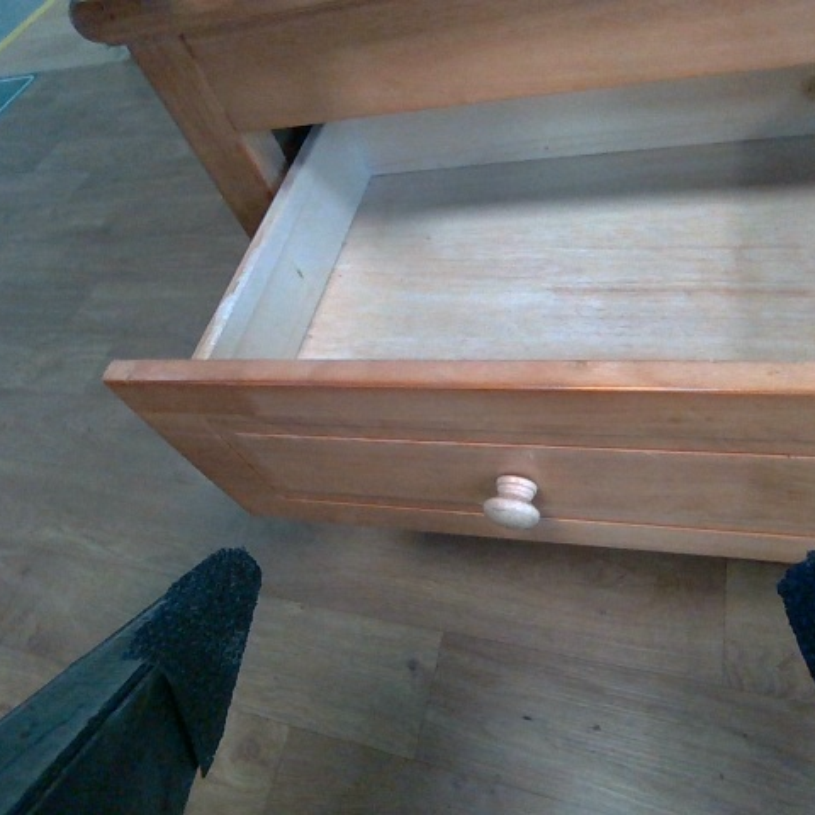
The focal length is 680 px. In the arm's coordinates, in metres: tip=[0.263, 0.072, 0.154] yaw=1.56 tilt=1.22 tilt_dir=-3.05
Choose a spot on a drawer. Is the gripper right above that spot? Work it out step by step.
Drawer: pixel (503, 377)
Going straight down, the gripper lands: below the picture
Gap right in the picture ≈ -0.015 m
Gap up in the picture ≈ 0.125 m
Picture right, in the arm's axes = (cos(yaw), sin(yaw)) = (cos(1.56), sin(1.56)) = (0.011, 1.000)
Picture up, in the arm's axes = (-sin(yaw), cos(yaw)) = (-1.000, 0.011)
Move = gap right × picture right + gap up × picture up = -0.015 × (0.011, 1.000) + 0.125 × (-1.000, 0.011) = (-0.125, -0.014) m
New position = tip + move = (0.263, 0.072) + (-0.125, -0.014) = (0.138, 0.058) m
Length of the move = √((-0.125)² + (-0.014)²) = 0.126 m
Lined up (within 0.02 m)? 0.126 ≥ 0.02, so no
